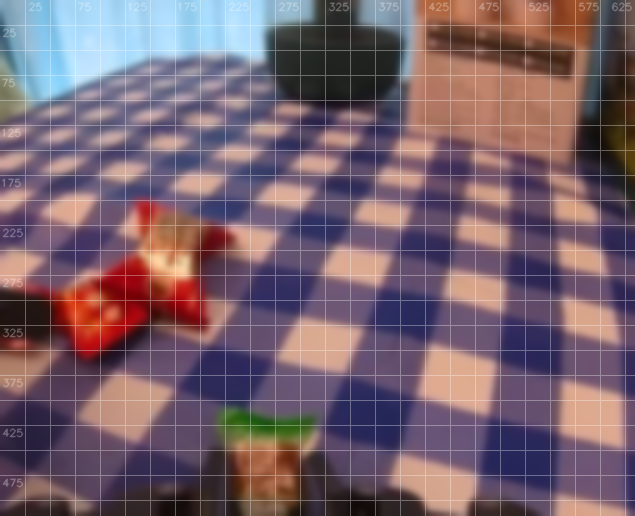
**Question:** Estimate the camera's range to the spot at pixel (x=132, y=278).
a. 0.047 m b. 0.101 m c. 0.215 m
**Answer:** c

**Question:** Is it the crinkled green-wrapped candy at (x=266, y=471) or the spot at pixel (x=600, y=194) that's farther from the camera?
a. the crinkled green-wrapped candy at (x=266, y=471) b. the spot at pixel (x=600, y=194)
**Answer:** b

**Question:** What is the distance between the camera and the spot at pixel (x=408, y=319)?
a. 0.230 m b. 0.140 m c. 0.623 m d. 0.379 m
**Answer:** a

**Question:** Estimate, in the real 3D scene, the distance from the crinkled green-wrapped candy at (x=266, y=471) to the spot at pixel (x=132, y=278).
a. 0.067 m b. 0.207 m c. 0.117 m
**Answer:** c

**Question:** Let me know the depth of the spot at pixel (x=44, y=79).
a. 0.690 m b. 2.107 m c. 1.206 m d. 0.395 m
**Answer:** c

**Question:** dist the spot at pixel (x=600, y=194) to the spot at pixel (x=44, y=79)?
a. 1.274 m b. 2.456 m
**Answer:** a

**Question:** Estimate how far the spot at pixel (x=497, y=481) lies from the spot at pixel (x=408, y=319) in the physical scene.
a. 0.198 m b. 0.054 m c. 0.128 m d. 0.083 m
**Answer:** d

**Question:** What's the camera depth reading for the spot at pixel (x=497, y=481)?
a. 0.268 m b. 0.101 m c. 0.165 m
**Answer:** c

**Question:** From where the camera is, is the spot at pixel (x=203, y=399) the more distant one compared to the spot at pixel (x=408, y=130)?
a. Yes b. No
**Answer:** b

